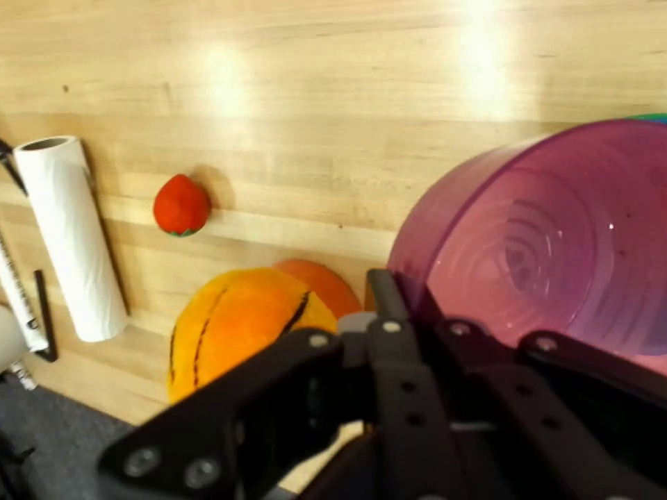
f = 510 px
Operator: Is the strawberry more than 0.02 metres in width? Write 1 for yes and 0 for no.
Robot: 1
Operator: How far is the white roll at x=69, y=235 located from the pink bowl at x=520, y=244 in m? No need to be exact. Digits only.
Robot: 0.42
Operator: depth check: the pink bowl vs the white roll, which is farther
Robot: white roll
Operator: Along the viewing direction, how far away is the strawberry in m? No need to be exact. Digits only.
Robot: 0.40
